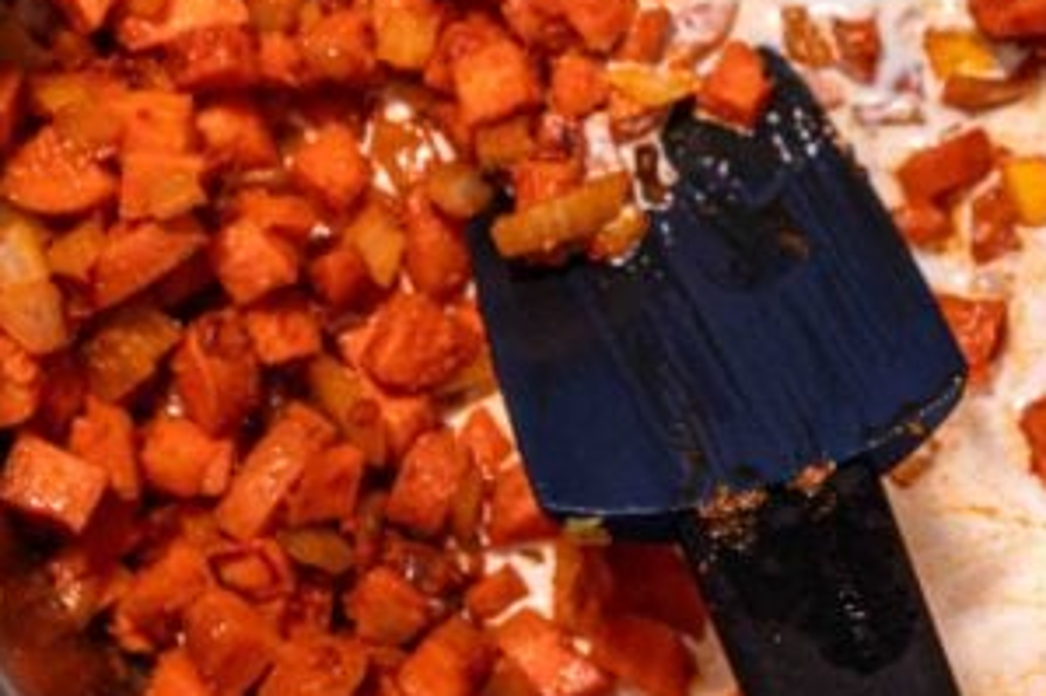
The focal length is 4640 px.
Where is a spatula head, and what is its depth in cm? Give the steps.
Location: (722, 330)
Edges: (519, 435), (900, 239)
Size in the image = √((900 - 519)² + (435 - 239)²) = 428 px
Real size ≈ 6.0 cm
Depth = focal length · real size / size in the image = 4640 · 6.0 / 428 = 65.0 cm
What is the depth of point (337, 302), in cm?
68.4
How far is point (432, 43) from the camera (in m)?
0.682
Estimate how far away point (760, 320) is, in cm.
65.2
